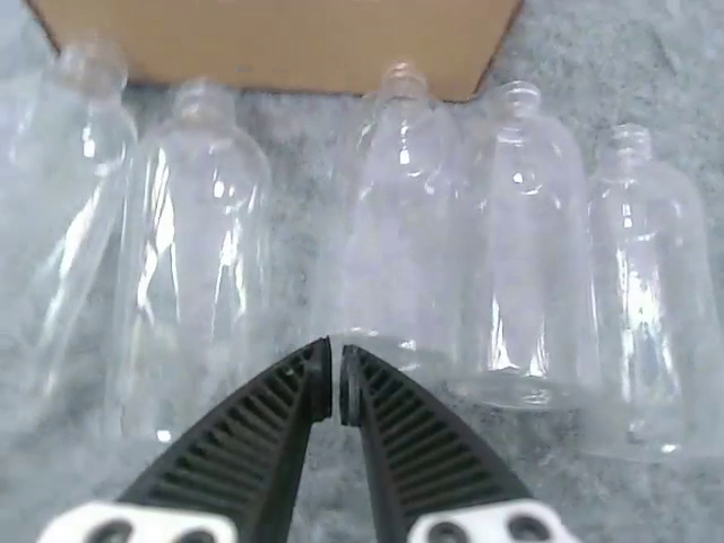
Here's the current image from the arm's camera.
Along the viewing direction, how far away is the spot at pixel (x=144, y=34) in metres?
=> 0.165
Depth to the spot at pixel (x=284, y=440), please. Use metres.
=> 0.095
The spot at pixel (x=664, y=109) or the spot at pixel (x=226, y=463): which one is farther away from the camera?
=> spot at pixel (x=664, y=109)
